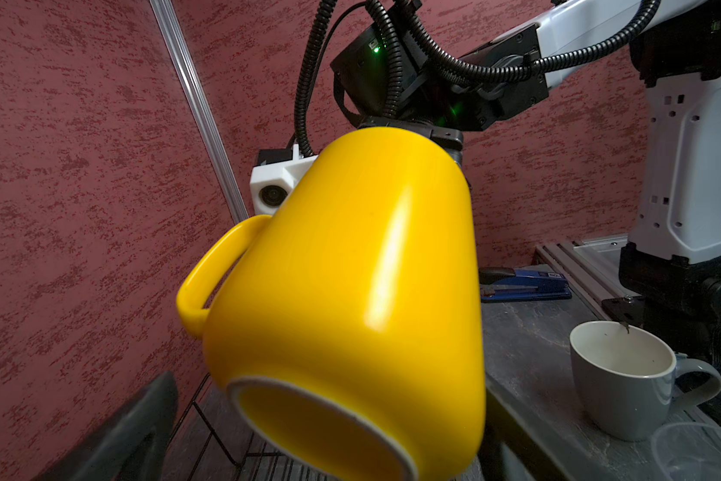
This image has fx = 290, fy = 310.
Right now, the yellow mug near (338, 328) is 2 inches from the gripper tips.
